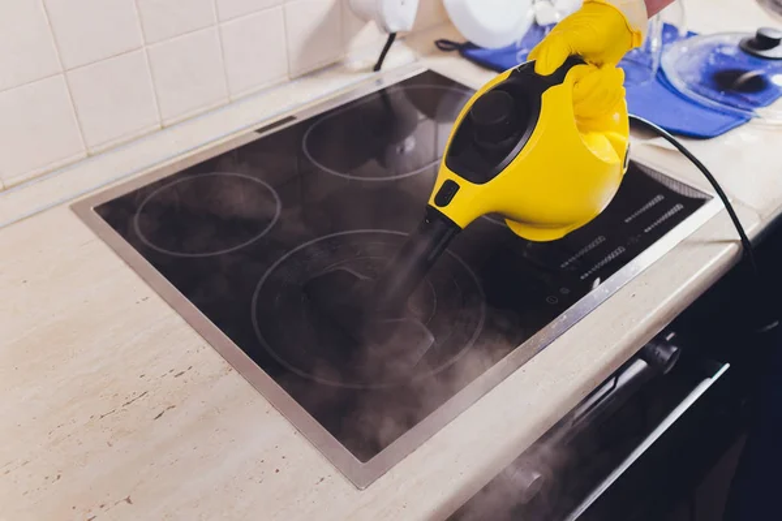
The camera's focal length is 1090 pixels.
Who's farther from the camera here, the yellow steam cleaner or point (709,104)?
Point (709,104)
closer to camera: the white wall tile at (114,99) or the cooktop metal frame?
The cooktop metal frame
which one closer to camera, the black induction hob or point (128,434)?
Point (128,434)
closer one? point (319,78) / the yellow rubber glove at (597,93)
The yellow rubber glove at (597,93)
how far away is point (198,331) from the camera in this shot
Approximately 1.21 m
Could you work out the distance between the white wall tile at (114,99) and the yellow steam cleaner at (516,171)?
Approximately 0.58 m
